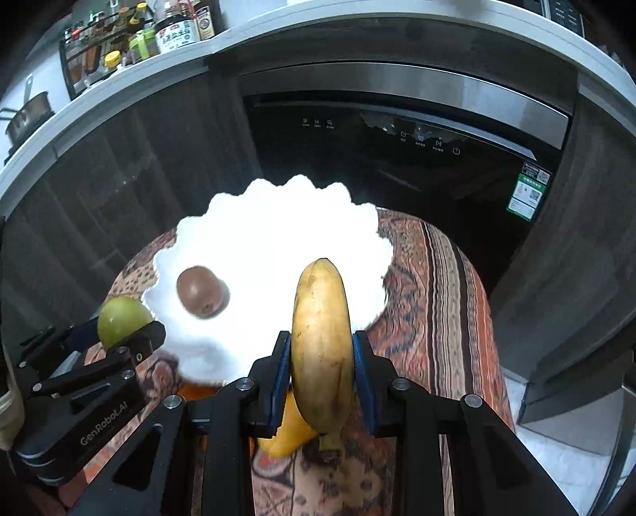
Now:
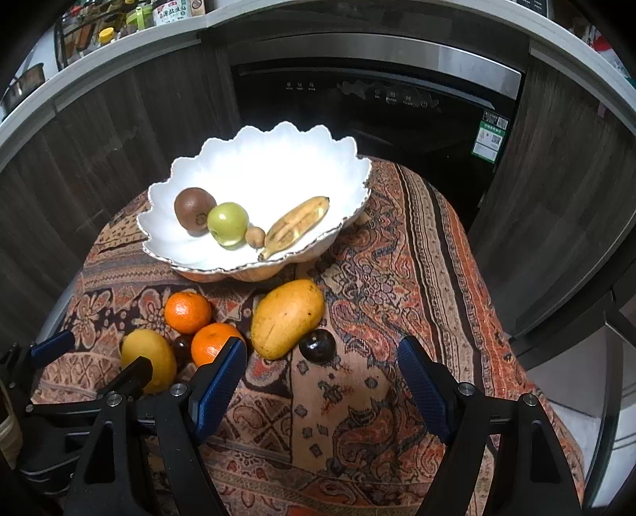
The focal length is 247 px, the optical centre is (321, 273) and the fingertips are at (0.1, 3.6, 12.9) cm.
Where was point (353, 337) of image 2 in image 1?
[354, 445]
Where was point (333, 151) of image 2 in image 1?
[351, 214]
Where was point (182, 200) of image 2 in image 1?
[185, 283]
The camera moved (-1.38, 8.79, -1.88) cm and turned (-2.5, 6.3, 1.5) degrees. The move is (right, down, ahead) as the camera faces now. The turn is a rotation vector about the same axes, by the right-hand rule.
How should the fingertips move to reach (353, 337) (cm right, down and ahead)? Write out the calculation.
Same point in image 1: (354, 445)
Lens distortion: too large to triangulate
Estimated depth ≈ 20.5 cm
Right of the camera ≈ 2.7 cm
Down from the camera ≈ 5.5 cm
From the fingertips = (right, down, depth) - fingertips = (2.7, 5.5, 20.5) - (0.1, 3.6, 12.9) = (2.6, 1.9, 7.6) cm
Between the fingers? no
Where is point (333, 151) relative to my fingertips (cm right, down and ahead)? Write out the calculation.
Same point in image 1: (351, 214)
Lens distortion: too large to triangulate
Estimated depth ≈ 30.5 cm
Right of the camera ≈ 1.7 cm
Down from the camera ≈ -16.6 cm
From the fingertips = (right, down, depth) - fingertips = (1.7, -16.6, 30.5) - (0.1, 3.6, 12.9) = (1.6, -20.2, 17.6) cm
Between the fingers? no
